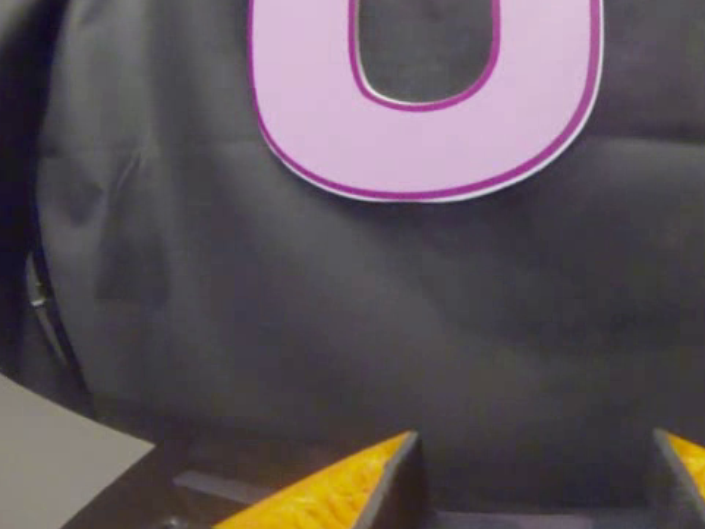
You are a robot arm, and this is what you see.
The point at (373, 200) sits 299mm from the camera.
For the point at (623, 192) versus the point at (475, 317), closer to the camera is the point at (623, 192).
The depth of the point at (301, 151) is 309mm.
Measured from the camera, the point at (242, 135) is 328mm away.
Relative to the camera, the point at (415, 372) sits at a depth of 323mm.
